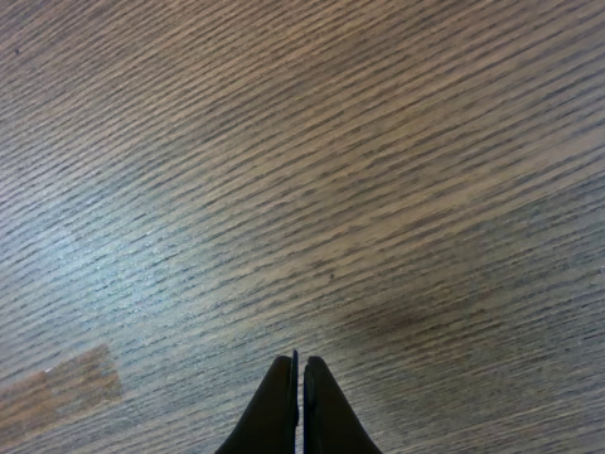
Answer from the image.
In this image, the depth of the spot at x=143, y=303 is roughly 0.124 m.
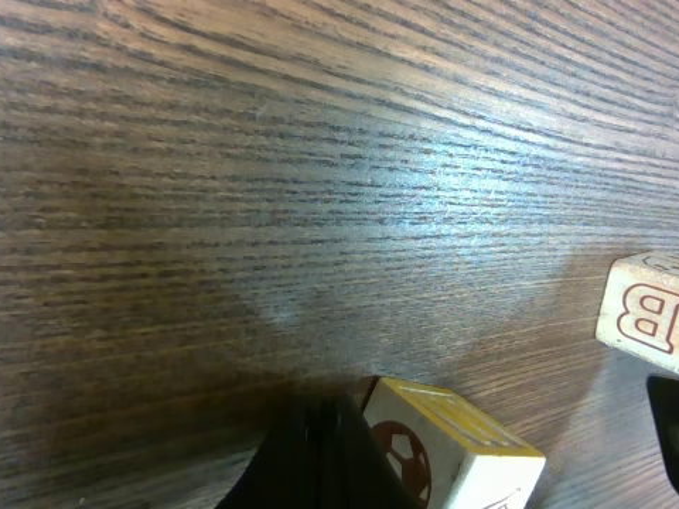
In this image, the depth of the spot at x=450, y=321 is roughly 0.118 m.
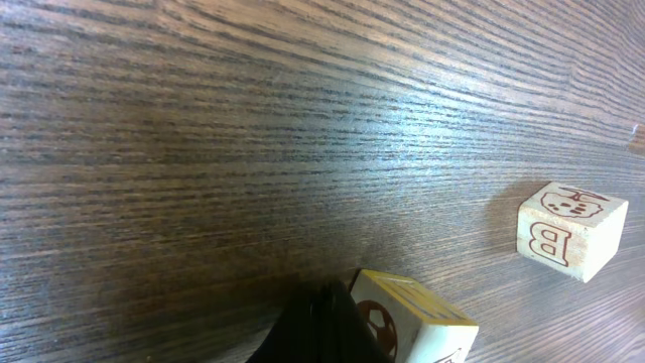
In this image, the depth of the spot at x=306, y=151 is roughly 0.086 m.
